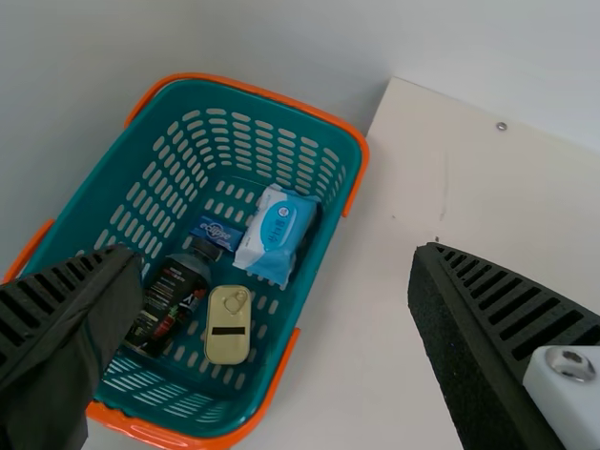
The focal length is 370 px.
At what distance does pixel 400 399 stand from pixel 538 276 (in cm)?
22.3

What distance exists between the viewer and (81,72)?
1.399 feet

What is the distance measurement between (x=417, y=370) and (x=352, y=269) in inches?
4.95

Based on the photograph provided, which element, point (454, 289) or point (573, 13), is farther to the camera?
point (573, 13)

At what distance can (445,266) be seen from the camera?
0.327 feet

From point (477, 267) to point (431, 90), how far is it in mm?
508

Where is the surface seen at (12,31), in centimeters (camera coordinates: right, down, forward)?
(-27.1, -18.2, 34.7)

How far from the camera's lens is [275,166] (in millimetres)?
568

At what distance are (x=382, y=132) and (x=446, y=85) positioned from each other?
0.393ft

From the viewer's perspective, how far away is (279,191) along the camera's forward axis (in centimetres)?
58.7

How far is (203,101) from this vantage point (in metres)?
0.486

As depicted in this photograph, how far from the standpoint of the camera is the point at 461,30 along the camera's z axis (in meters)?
0.447

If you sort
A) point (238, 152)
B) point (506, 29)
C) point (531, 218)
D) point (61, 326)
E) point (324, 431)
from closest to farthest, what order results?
point (61, 326) < point (324, 431) < point (506, 29) < point (531, 218) < point (238, 152)

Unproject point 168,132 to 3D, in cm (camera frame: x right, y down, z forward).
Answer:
(-16.7, -11.8, 46.9)

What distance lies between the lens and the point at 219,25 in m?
0.585

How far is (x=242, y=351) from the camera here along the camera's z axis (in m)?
0.471

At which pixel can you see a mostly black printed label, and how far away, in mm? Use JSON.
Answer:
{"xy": [169, 301], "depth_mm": 472}

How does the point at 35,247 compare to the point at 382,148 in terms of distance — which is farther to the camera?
the point at 382,148
